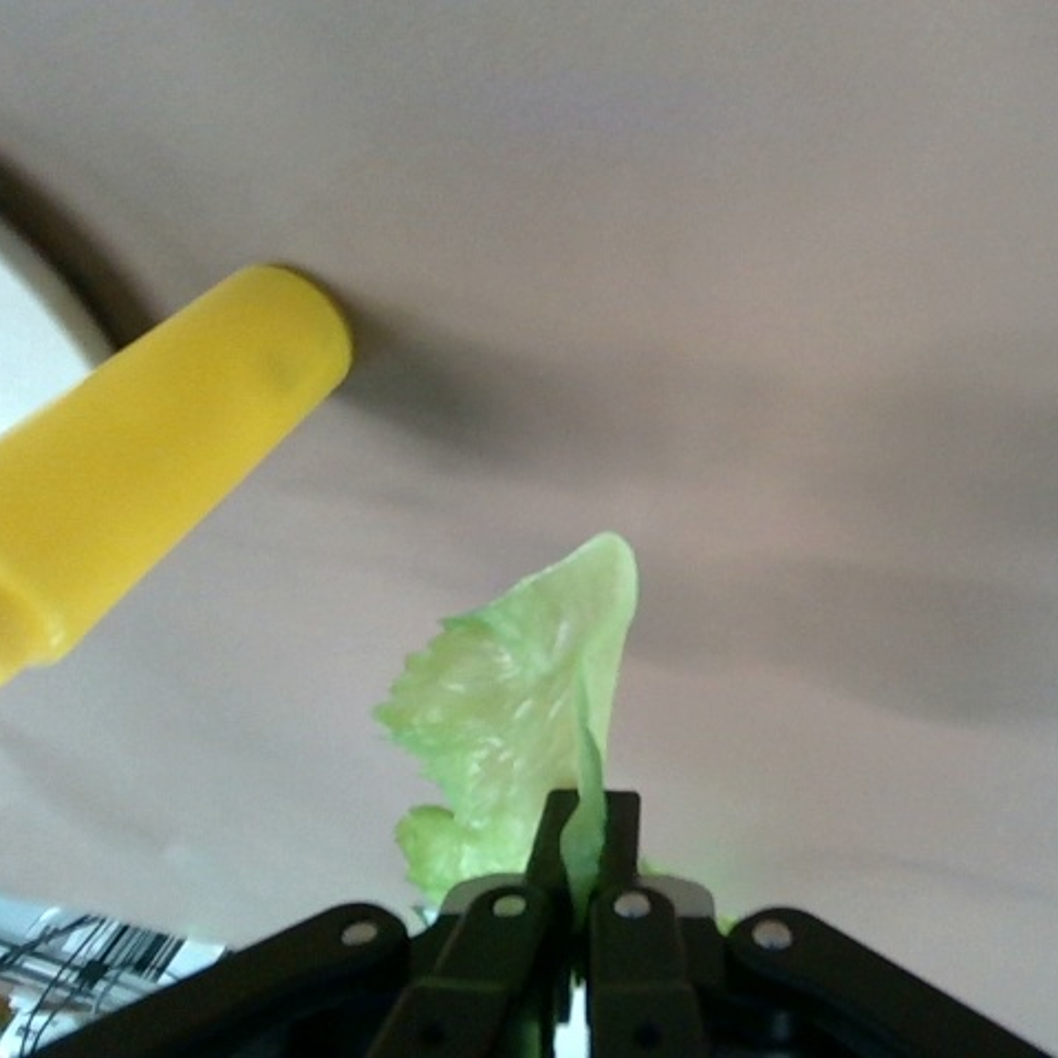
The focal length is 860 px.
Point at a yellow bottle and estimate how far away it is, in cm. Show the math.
Pixel: (67, 508)
Edge pixels: (47, 407), (177, 539)
Span in the image = √((177 − 47)² + (539 − 407)²) = 185 px
Physical span ≈ 4.6 cm
Depth = focal length × physical span ÷ span in the image = 860 × 4.6 ÷ 185 = 21.4 cm
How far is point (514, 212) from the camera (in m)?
0.242
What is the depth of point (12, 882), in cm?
94.6
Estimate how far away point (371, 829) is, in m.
0.558
